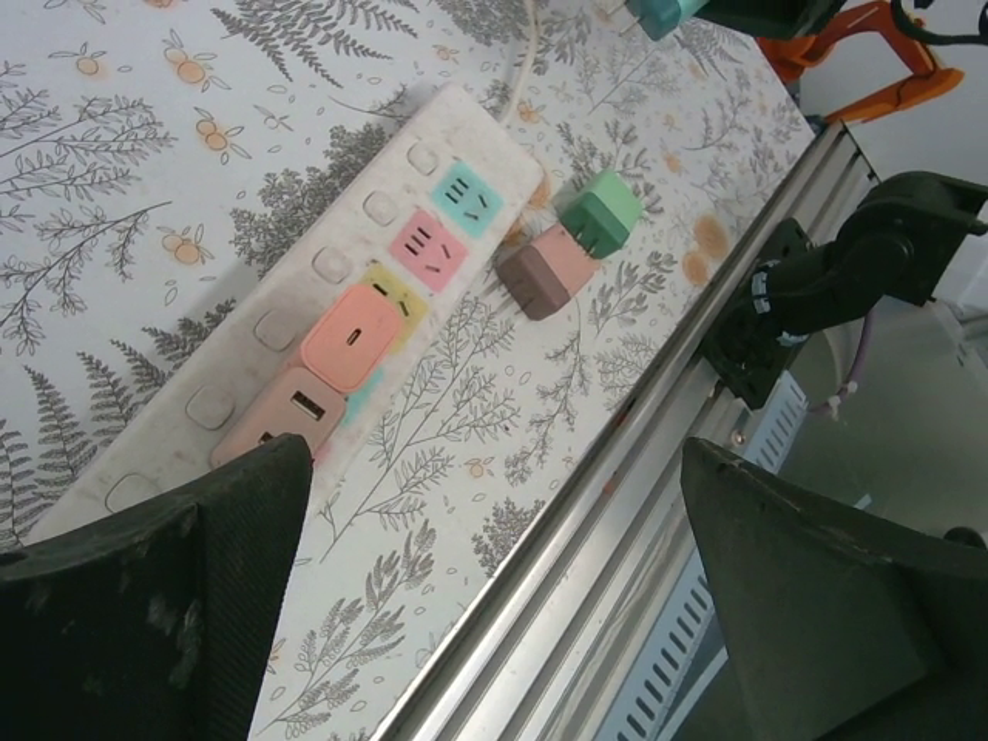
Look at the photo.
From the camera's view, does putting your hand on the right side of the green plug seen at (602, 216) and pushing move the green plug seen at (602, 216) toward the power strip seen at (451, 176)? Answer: yes
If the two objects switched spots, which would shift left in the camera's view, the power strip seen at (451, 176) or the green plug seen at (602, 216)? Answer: the green plug
